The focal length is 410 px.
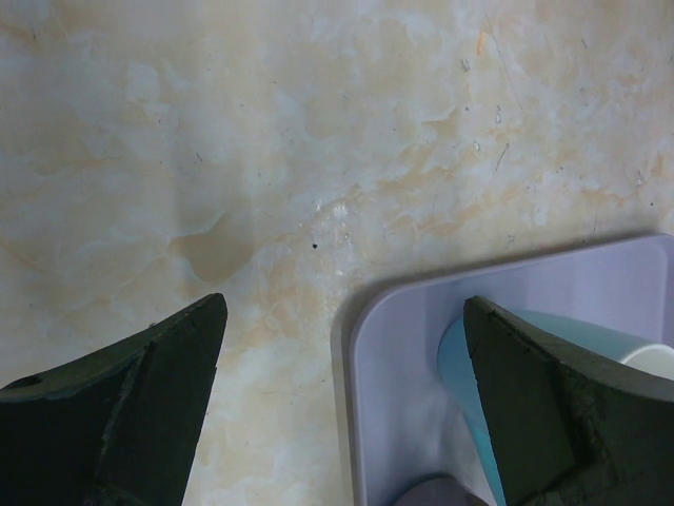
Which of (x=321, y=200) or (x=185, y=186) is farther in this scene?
(x=321, y=200)

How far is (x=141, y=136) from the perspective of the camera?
177 millimetres

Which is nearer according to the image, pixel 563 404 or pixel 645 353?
pixel 563 404

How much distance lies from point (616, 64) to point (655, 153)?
8.4 centimetres

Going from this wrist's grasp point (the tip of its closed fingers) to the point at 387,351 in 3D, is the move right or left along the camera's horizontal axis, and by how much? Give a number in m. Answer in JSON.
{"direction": "right", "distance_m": 0.025}

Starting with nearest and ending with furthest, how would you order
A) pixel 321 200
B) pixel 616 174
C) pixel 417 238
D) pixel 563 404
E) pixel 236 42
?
pixel 563 404 → pixel 236 42 → pixel 321 200 → pixel 417 238 → pixel 616 174

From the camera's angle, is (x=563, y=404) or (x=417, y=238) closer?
(x=563, y=404)

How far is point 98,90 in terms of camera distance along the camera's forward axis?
6.63 inches

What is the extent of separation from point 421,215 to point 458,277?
45 millimetres

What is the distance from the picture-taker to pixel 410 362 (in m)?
0.250

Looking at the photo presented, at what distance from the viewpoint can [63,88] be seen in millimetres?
163

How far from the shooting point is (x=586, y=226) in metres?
0.304

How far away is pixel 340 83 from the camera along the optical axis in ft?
0.692

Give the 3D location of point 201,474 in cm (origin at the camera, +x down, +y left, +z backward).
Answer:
(11.3, 7.2, -20.9)

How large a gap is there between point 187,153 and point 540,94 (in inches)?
8.85

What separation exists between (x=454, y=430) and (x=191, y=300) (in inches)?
7.56

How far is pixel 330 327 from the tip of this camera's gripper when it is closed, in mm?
82

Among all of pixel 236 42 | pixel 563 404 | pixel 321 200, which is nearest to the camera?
pixel 563 404

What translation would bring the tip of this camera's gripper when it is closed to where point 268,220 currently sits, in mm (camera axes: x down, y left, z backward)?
(-36, 38, -56)

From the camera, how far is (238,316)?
20.6cm

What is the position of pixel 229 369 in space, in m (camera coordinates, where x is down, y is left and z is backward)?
(0.058, 0.057, -0.207)

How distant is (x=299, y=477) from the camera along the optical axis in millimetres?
233

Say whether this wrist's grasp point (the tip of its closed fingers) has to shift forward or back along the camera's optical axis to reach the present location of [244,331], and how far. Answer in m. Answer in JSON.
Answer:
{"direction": "forward", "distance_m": 0.059}

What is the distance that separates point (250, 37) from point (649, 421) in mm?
201

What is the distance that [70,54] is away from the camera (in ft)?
0.534

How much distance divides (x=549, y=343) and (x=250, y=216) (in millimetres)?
146

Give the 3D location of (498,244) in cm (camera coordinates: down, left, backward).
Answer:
(-0.6, -10.3, -27.0)
